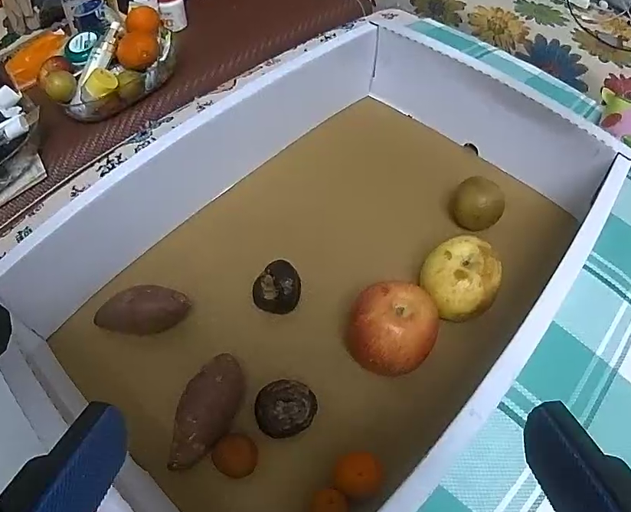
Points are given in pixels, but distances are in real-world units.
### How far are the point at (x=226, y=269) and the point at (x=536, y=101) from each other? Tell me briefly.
Looks like 13.0 in.

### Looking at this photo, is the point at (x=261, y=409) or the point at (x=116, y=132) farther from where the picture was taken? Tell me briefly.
The point at (x=116, y=132), by depth.

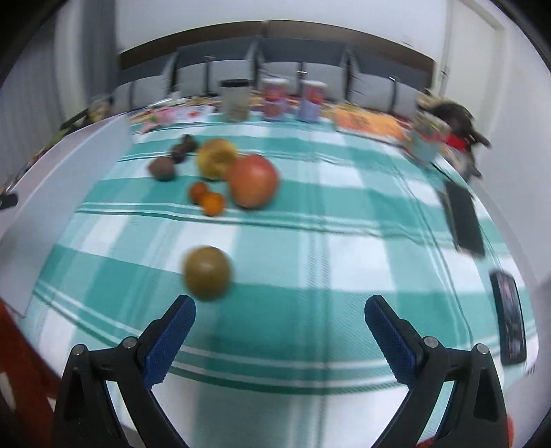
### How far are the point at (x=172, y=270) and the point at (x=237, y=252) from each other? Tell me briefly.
Looks like 2.9 in.

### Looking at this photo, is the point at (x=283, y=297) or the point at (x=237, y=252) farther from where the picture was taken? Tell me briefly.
The point at (x=237, y=252), by depth.

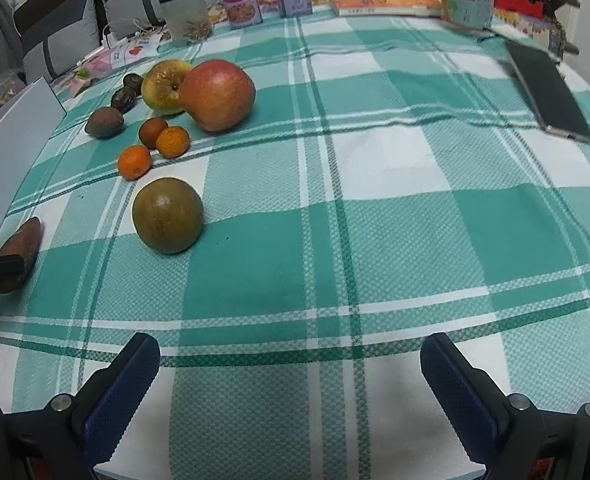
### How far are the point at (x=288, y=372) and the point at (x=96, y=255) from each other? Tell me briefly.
Looks like 7.0 in.

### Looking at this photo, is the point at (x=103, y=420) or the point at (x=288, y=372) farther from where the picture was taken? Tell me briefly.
The point at (x=288, y=372), by depth.

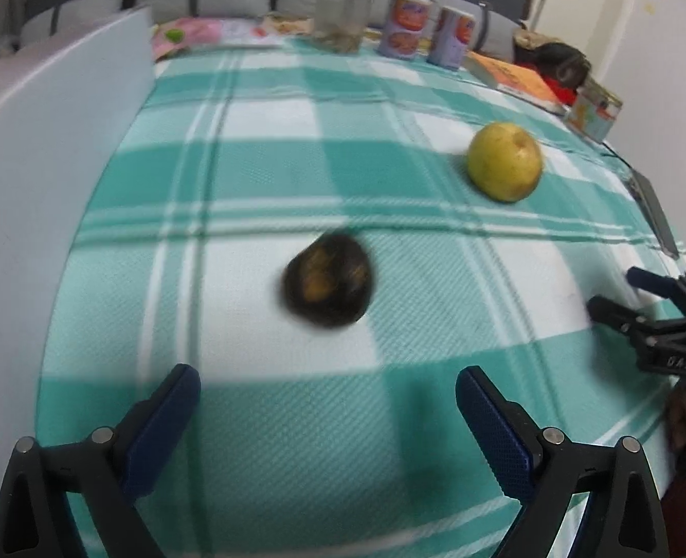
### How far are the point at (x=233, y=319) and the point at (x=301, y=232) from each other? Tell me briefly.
Looks like 2.4 in.

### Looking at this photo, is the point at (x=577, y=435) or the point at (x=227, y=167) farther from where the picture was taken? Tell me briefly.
The point at (x=227, y=167), by depth.

